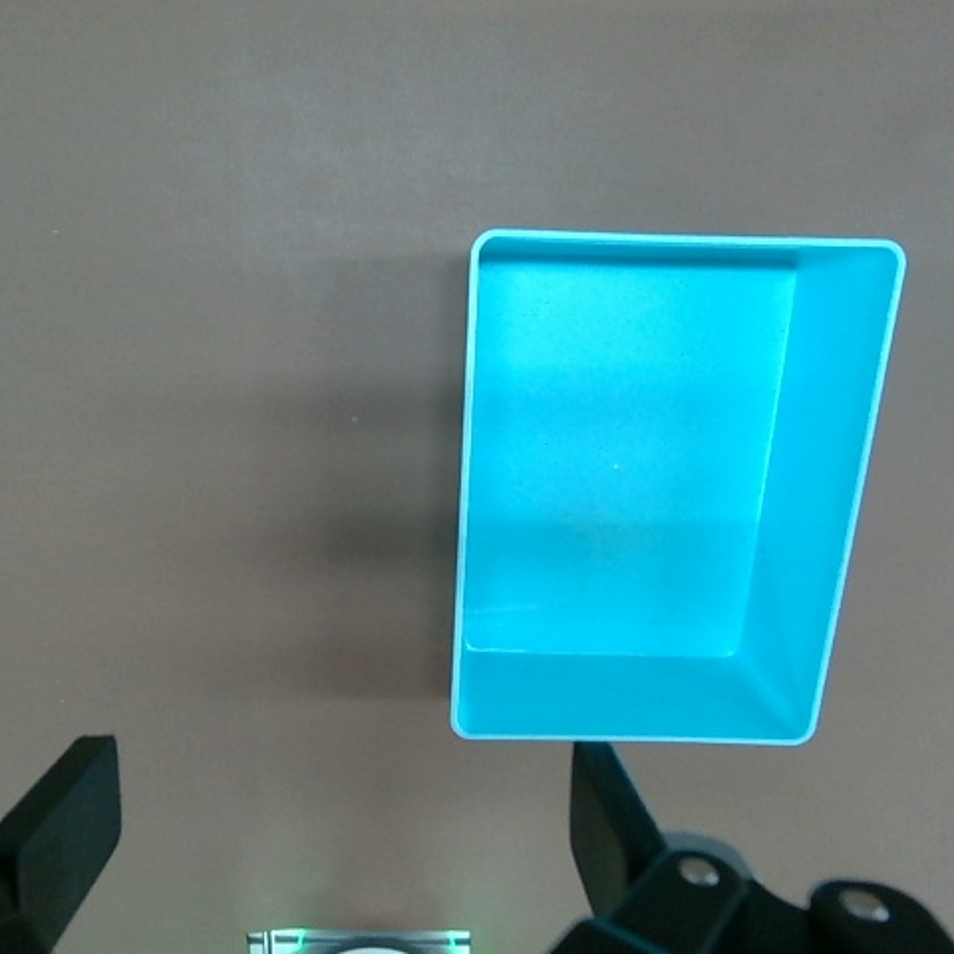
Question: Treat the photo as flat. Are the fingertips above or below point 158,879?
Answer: In the photo, the fingertips are above point 158,879.

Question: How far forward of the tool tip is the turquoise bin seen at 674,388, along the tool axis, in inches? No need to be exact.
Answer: That'd be 15 in.

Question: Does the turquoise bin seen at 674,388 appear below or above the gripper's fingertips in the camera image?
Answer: The turquoise bin seen at 674,388 appears above the gripper's fingertips in the camera image.

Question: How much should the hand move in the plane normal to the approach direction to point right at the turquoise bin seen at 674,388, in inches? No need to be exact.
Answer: Move the gripper 8 in to the right and 3 in up.

